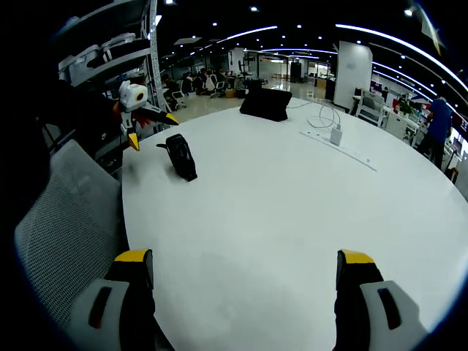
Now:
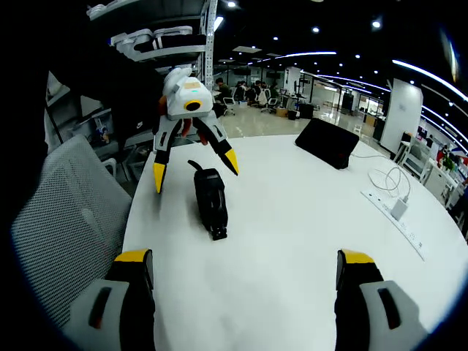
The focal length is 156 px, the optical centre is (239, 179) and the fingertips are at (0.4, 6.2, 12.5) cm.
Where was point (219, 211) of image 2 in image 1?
[187, 160]
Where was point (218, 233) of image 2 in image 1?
[190, 176]
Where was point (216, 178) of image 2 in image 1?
[180, 138]
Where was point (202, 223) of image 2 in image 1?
[177, 173]
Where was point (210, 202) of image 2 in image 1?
[180, 151]
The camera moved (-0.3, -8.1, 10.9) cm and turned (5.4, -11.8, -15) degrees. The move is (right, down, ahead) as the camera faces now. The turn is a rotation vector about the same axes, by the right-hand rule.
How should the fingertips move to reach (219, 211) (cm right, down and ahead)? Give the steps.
In image 1: (187, 160)
Lens distortion: too large to triangulate
Depth by eye ~ 22.9 cm
Right of the camera ~ -3.1 cm
Down from the camera ~ 4.8 cm
From the fingertips = (right, down, depth) - fingertips = (-3.1, 4.8, 22.9) - (0.4, 6.2, 12.5) = (-3.5, -1.4, 10.4) cm
Between the fingers? no
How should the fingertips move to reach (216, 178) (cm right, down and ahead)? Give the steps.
In image 1: (180, 138)
Lens distortion: too large to triangulate
Depth by eye ~ 23.4 cm
Right of the camera ~ -3.6 cm
Down from the camera ~ -0.2 cm
From the fingertips = (right, down, depth) - fingertips = (-3.6, -0.2, 23.4) - (0.4, 6.2, 12.5) = (-4.0, -6.4, 10.9) cm
Between the fingers? no
